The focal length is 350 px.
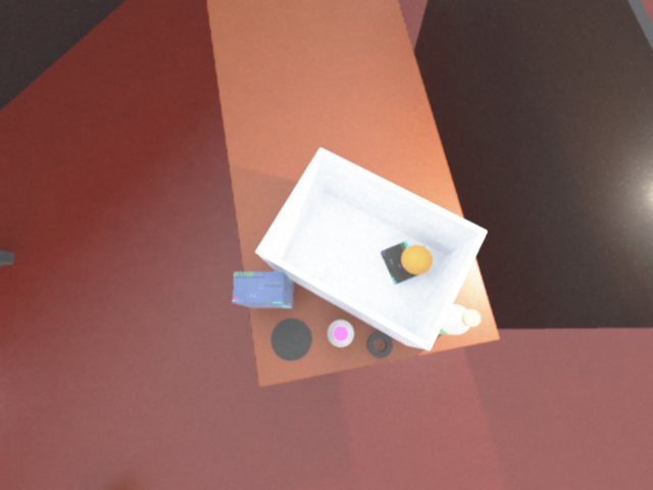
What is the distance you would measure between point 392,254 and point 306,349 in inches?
12.42

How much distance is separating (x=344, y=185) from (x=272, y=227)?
22.5cm

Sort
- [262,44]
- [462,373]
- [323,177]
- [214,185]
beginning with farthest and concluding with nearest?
[214,185]
[462,373]
[262,44]
[323,177]

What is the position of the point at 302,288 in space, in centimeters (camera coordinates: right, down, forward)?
(-6.1, 11.1, 90.3)

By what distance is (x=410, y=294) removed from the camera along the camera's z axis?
2.914 ft

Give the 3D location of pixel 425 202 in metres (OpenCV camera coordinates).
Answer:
(0.202, -0.086, 0.716)

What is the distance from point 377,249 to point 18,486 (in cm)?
200.4

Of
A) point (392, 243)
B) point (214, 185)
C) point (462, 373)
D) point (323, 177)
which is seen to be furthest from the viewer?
point (214, 185)

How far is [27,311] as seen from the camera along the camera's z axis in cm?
179.9

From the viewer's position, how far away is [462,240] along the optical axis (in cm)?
77.3

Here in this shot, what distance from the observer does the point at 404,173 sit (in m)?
0.970

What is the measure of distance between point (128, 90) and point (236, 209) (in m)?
1.681

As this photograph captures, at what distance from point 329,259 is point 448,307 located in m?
0.345

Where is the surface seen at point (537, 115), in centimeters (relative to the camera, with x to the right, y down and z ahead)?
(51.1, -31.3, 85.6)

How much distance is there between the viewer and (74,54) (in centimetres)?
216.6

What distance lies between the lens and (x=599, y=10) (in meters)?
0.638

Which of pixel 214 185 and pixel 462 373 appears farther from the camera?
pixel 214 185

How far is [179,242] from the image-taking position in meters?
1.861

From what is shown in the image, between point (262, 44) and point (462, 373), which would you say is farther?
point (462, 373)

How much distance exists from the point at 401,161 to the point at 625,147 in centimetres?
47.9

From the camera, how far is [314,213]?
94.6cm

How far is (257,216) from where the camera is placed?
95.3 centimetres

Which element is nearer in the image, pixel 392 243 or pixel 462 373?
pixel 392 243
